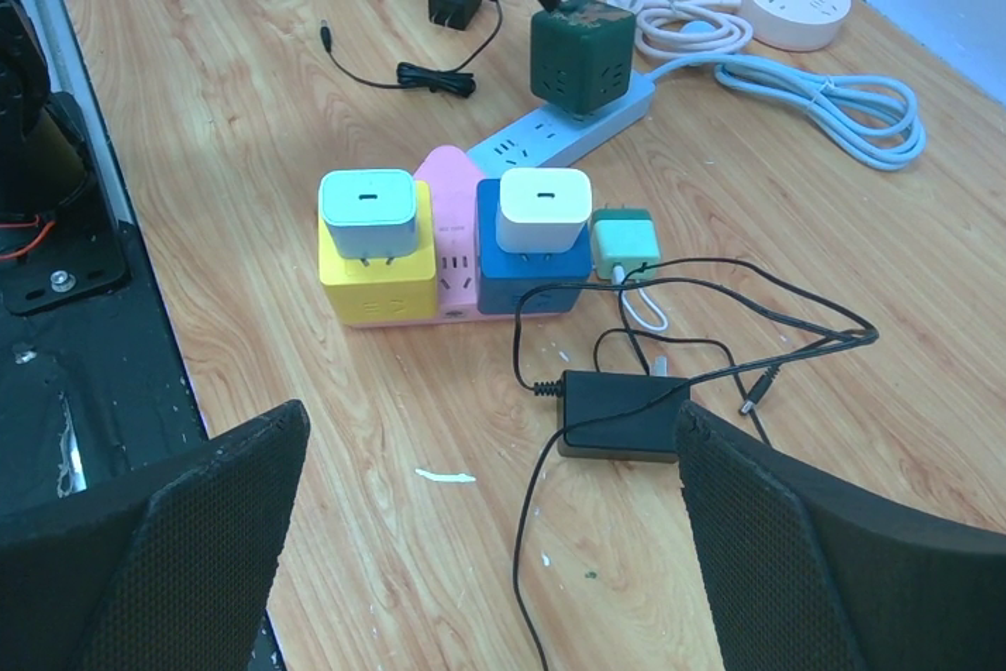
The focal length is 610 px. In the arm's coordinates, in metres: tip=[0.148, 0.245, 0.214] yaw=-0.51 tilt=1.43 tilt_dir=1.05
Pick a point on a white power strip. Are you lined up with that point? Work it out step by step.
White power strip: at (551, 137)
Going straight down, the gripper lands at: (473, 575)
Gap right in the picture ≈ 0.044 m
Gap up in the picture ≈ 0.301 m
Picture right, in the arm's axes = (cos(yaw), sin(yaw)) = (cos(-0.51), sin(-0.51)) = (0.873, -0.488)
Picture up, in the arm's axes = (-sin(yaw), cos(yaw)) = (0.488, 0.873)
Move = gap right × picture right + gap up × picture up = 0.044 × (0.873, -0.488) + 0.301 × (0.488, 0.873) = (0.185, 0.241) m
New position = tip + move = (0.148, 0.245) + (0.185, 0.241) = (0.333, 0.486) m
Distance to move = √(0.185² + 0.241²) = 0.304 m
Lined up (within 0.02 m)? 0.304 ≥ 0.02, so no
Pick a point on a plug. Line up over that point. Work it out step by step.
Plug: at (364, 196)
Going straight down, the gripper lands at: (473, 575)
Gap right in the picture ≈ -0.058 m
Gap up in the picture ≈ 0.135 m
Picture right, in the arm's axes = (cos(yaw), sin(yaw)) = (cos(-0.51), sin(-0.51)) = (0.873, -0.488)
Picture up, in the arm's axes = (-sin(yaw), cos(yaw)) = (0.488, 0.873)
Move = gap right × picture right + gap up × picture up = -0.058 × (0.873, -0.488) + 0.135 × (0.488, 0.873) = (0.015, 0.146) m
New position = tip + move = (0.148, 0.245) + (0.015, 0.146) = (0.163, 0.391) m
Distance to move = √(0.015² + 0.146²) = 0.147 m
Lined up before the move (within 0.02 m)? 0.147 ≥ 0.02, so no
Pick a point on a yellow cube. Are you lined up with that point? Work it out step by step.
Yellow cube: at (381, 289)
Going straight down, the gripper lands at: (473, 575)
Gap right in the picture ≈ -0.055 m
Gap up in the picture ≈ 0.124 m
Picture right, in the arm's axes = (cos(yaw), sin(yaw)) = (cos(-0.51), sin(-0.51)) = (0.873, -0.488)
Picture up, in the arm's axes = (-sin(yaw), cos(yaw)) = (0.488, 0.873)
Move = gap right × picture right + gap up × picture up = -0.055 × (0.873, -0.488) + 0.124 × (0.488, 0.873) = (0.012, 0.135) m
New position = tip + move = (0.148, 0.245) + (0.012, 0.135) = (0.160, 0.380) m
Distance to move = √(0.012² + 0.135²) = 0.136 m
Lined up (within 0.02 m)? 0.136 ≥ 0.02, so no
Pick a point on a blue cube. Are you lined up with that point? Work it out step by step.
Blue cube: at (513, 274)
Going straight down, the gripper lands at: (473, 575)
Gap right in the picture ≈ 0.014 m
Gap up in the picture ≈ 0.131 m
Picture right, in the arm's axes = (cos(yaw), sin(yaw)) = (cos(-0.51), sin(-0.51)) = (0.873, -0.488)
Picture up, in the arm's axes = (-sin(yaw), cos(yaw)) = (0.488, 0.873)
Move = gap right × picture right + gap up × picture up = 0.014 × (0.873, -0.488) + 0.131 × (0.488, 0.873) = (0.076, 0.108) m
New position = tip + move = (0.148, 0.245) + (0.076, 0.108) = (0.224, 0.353) m
Distance to move = √(0.076² + 0.108²) = 0.132 m
Lined up (within 0.02 m)? 0.132 ≥ 0.02, so no
